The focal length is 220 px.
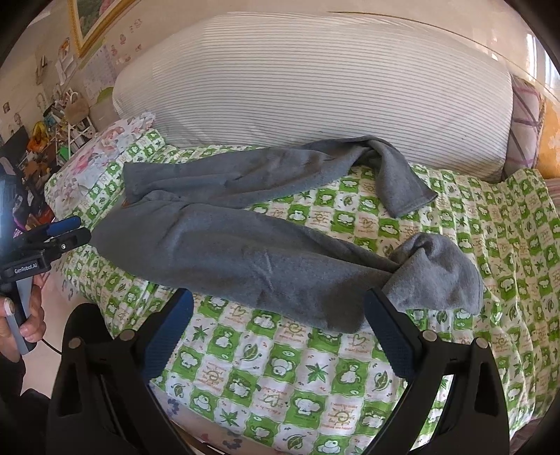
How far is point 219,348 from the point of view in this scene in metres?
0.230

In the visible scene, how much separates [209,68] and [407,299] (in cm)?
67.3

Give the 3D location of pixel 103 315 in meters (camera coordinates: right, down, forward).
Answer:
(-0.352, 0.169, 0.304)

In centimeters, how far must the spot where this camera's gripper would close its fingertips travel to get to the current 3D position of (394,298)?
13.9

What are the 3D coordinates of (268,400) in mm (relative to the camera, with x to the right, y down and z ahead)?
(-10, 183, 181)

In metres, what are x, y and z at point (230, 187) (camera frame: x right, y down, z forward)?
(-0.102, -0.095, 0.453)

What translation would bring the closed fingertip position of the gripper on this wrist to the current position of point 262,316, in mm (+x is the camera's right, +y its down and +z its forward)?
(-20, 69, 125)

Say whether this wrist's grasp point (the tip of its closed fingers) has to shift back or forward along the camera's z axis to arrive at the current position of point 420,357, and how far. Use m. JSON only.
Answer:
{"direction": "back", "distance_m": 0.073}

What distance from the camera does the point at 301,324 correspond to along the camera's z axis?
239mm

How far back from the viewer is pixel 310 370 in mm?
199

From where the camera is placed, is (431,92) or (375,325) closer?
(375,325)

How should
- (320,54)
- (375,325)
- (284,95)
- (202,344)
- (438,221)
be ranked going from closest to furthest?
1. (375,325)
2. (202,344)
3. (438,221)
4. (320,54)
5. (284,95)

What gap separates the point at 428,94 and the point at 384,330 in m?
0.548

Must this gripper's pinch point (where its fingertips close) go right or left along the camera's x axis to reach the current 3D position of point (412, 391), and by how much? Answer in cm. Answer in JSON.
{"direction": "right", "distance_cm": 3.9}

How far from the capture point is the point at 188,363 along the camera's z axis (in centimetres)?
21.8

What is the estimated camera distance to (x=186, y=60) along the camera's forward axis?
1.424ft

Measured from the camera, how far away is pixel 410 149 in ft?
1.470

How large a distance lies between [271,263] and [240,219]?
0.114m

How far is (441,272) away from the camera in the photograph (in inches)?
7.98

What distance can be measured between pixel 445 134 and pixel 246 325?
1.959ft

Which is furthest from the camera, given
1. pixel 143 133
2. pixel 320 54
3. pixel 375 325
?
pixel 143 133

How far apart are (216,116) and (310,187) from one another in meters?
0.411

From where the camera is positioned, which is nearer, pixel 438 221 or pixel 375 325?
pixel 375 325

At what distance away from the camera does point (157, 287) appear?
33.3 cm

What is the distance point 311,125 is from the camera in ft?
1.684

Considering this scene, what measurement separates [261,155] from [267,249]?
0.288 metres
